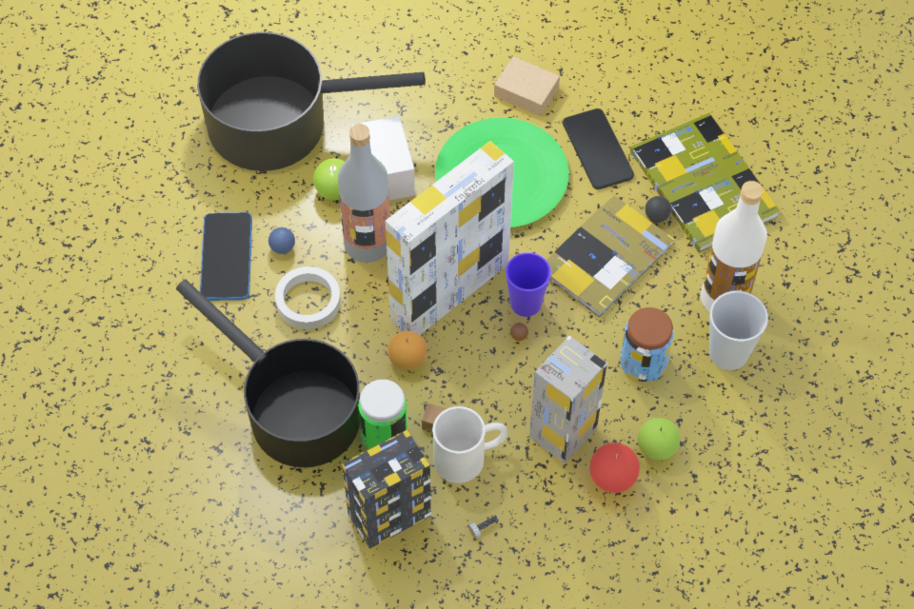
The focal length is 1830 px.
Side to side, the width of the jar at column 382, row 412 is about 0.07 m.
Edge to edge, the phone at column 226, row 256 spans 0.08 m.
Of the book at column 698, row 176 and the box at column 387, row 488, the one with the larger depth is the book.
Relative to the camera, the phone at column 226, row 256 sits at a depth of 2.89 m.
